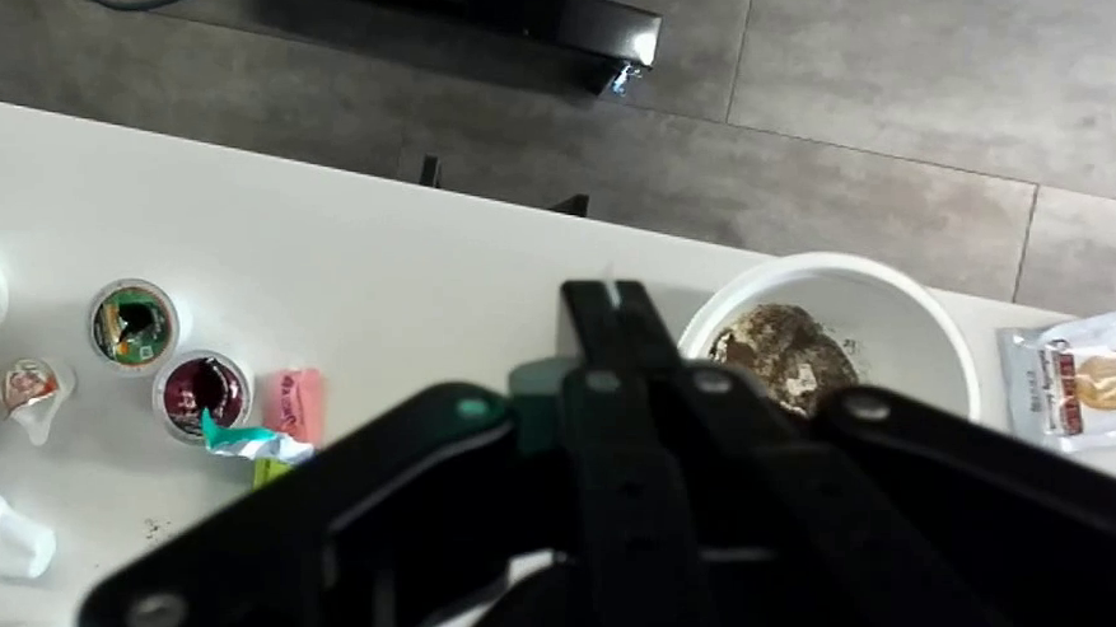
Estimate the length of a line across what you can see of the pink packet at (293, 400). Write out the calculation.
Physical span: about 3.8 cm
Opposite edges: (292, 438), (295, 370)
Span in the image = sqrt((295 - 292)^2 + (438 - 370)^2) = 68 px
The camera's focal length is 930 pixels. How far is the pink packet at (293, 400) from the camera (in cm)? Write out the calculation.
Depth = focal length * physical span / span in the image = 930 * 3.8 / 68 = 52.0 cm
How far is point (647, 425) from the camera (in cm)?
11.6
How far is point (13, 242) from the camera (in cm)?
52.5
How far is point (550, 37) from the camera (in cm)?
124.4
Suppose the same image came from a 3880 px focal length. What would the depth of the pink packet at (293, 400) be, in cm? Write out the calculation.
Depth = focal length * physical span / span in the image = 3880 * 3.8 / 68 = 216.8 cm
